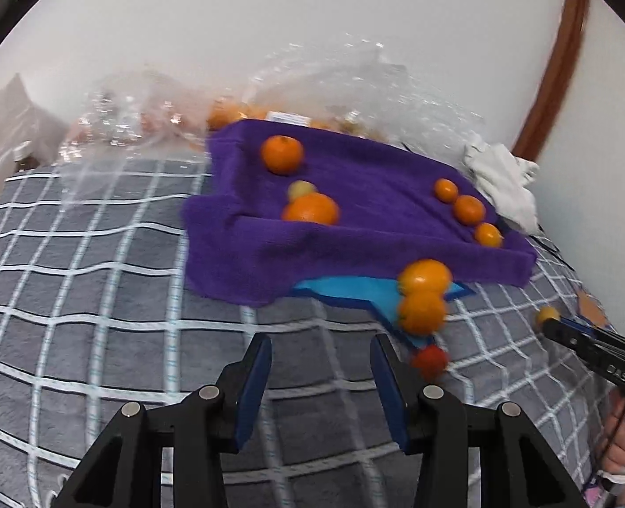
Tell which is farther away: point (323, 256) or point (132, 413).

point (323, 256)

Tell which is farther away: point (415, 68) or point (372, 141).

point (415, 68)

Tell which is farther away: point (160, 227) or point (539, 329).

point (539, 329)

